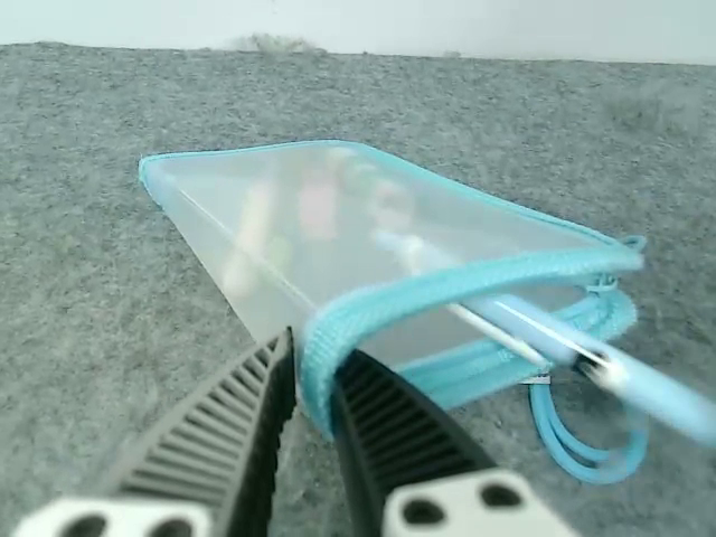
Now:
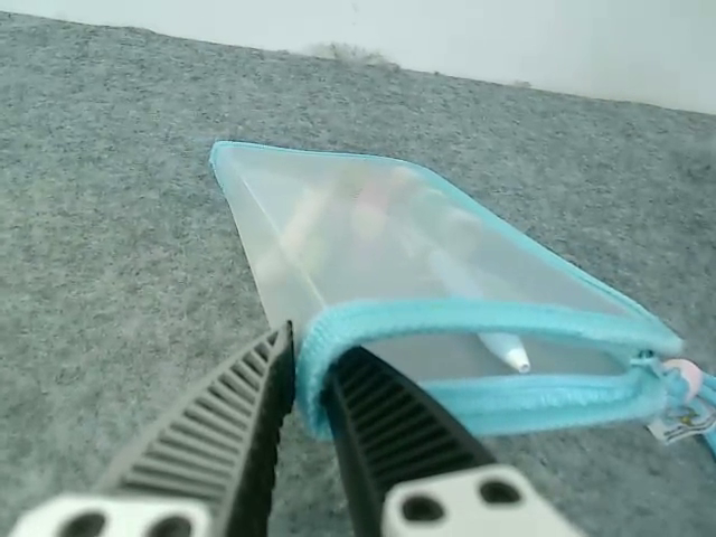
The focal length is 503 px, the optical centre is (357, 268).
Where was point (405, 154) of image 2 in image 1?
[339, 138]
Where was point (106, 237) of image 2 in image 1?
[31, 260]
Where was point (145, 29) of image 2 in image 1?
[58, 43]
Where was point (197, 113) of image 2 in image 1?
[119, 122]
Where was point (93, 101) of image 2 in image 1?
[6, 122]
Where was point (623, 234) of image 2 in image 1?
[563, 190]
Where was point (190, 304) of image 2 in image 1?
[124, 317]
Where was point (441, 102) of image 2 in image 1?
[371, 81]
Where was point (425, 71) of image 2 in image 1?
[353, 52]
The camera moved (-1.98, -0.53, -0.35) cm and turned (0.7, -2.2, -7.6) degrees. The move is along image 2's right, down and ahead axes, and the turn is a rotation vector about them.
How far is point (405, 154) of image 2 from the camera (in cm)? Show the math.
In image 1: (339, 138)
Lens distortion: small
With the camera's turn undone = (339, 138) rotated by (-0.7, 2.2, 7.6) degrees = (375, 145)
Shift in x = 375 - 405 = -30 px
Pixels from centre = 375 - 357 = 18 px
Depth = (focal length * move right - pixels from centre * move ahead) / shift = (503 * (-1.98) - 18 * (-0.35)) / (-30) = (-995.94 - (-6.3)) / (-30) = -989.64 / (-30) = 33.0 cm
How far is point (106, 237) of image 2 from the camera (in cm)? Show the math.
In image 1: (31, 260)
Lens distortion: small
With the camera's turn undone = (31, 260) rotated by (-0.7, 2.2, 7.6) degrees = (61, 225)
Shift in x = 61 - 106 = -45 px
Pixels from centre = 61 - 357 = -296 px
Depth = (focal length * move right - pixels from centre * move ahead) / shift = (503 * (-1.98) - (-296) * (-0.35)) / (-45) = (-995.94 - 103.6) / (-45) = -1099.54 / (-45) = 24.4 cm
